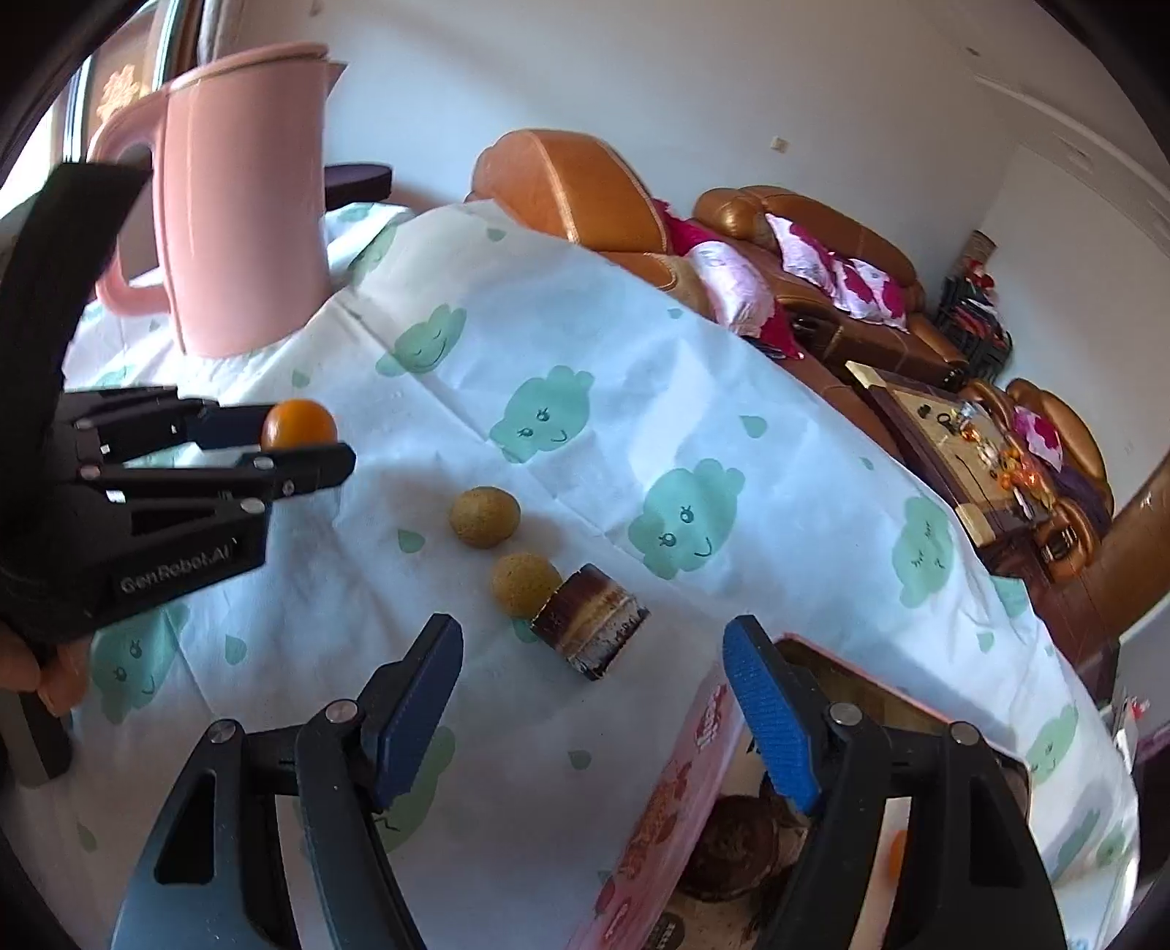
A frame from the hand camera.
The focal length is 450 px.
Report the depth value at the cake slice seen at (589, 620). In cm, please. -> Roughly 14.6 centimetres from the viewpoint.
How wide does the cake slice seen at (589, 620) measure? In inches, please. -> Best guess: 1.2 inches.
